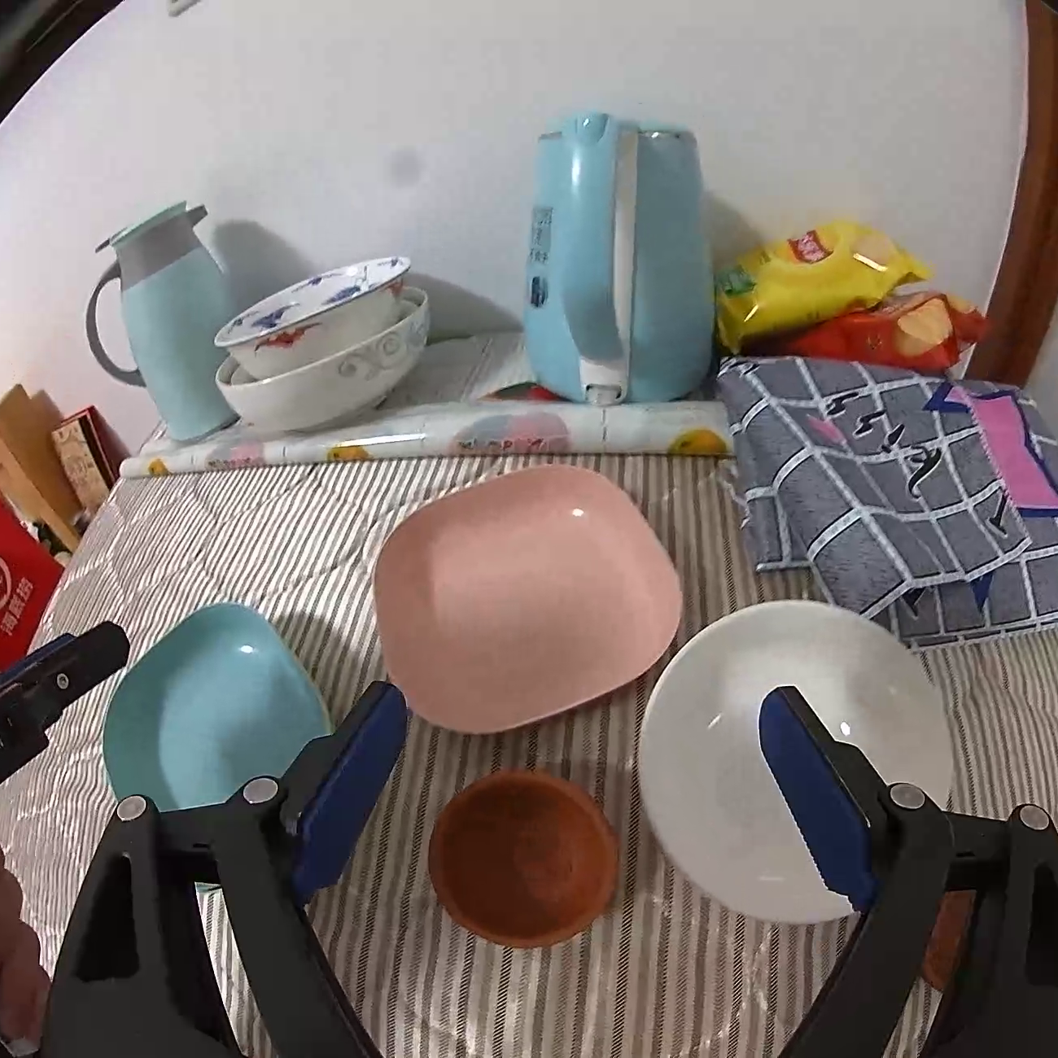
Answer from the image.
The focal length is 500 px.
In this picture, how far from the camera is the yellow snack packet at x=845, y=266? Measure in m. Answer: 0.292 meters
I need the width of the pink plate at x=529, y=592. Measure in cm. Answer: 14.4 centimeters
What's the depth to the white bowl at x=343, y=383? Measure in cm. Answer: 31.0 centimeters
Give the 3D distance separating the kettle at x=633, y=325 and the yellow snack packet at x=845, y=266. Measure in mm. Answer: 179 millimeters
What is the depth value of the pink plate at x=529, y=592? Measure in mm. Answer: 267 millimeters
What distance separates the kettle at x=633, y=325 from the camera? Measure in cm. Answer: 29.4 centimeters
